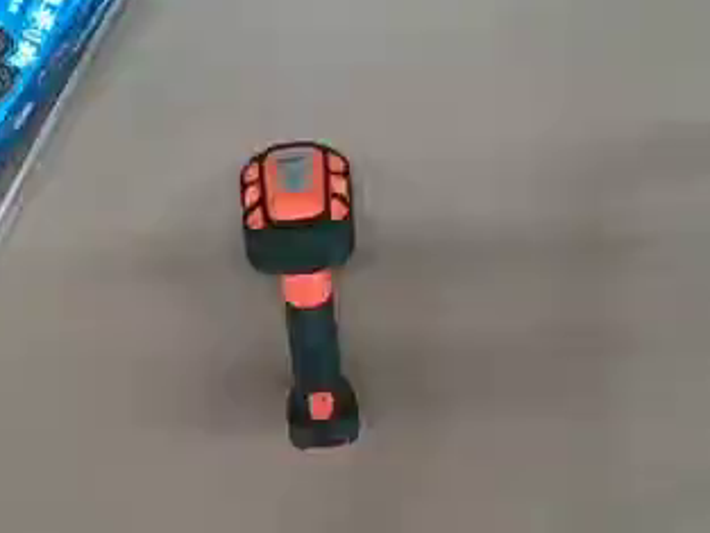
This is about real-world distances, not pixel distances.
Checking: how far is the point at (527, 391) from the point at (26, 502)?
Approximately 38.8 cm.
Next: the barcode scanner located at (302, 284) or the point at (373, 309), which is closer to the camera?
The barcode scanner located at (302, 284).
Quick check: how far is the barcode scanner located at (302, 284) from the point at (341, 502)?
Approximately 21.0 cm.
